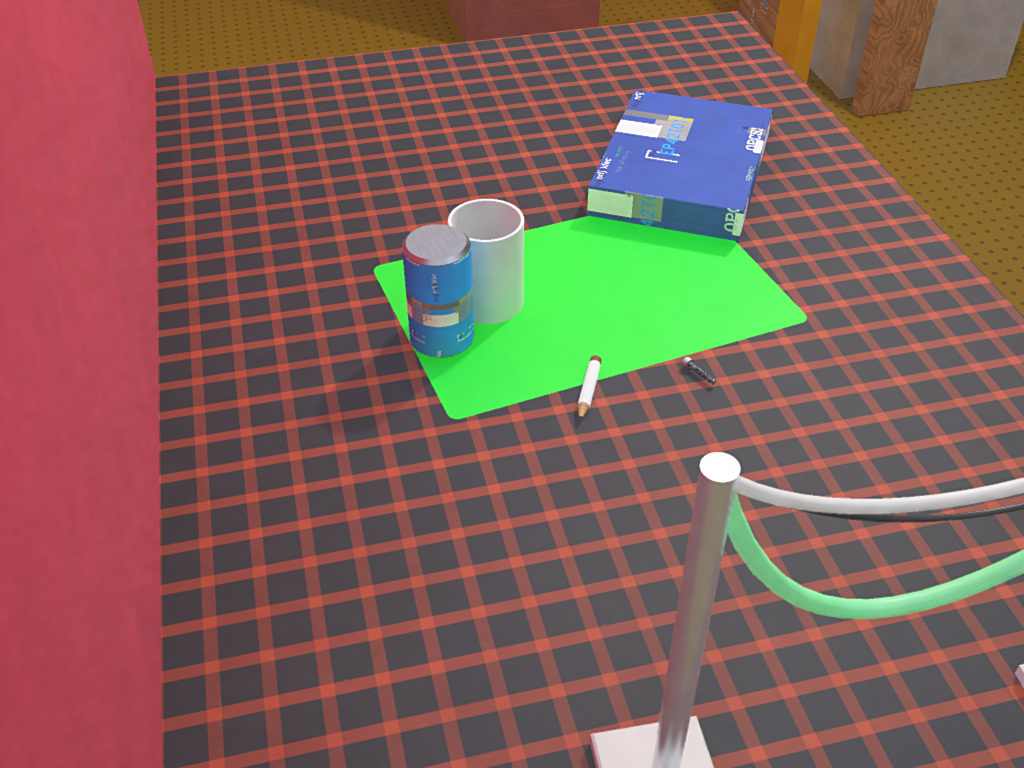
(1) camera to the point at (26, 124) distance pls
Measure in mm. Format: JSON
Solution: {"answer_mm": 695}
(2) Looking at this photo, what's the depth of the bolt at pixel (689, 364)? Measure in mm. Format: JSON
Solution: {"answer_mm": 1084}
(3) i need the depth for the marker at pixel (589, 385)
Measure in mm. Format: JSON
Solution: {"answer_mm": 1056}
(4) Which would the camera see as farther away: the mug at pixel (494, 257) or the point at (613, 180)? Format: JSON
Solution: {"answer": "point at (613, 180)"}
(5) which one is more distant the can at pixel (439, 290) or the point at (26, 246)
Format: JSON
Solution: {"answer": "can at pixel (439, 290)"}
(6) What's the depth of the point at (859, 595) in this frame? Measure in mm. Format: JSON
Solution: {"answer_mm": 887}
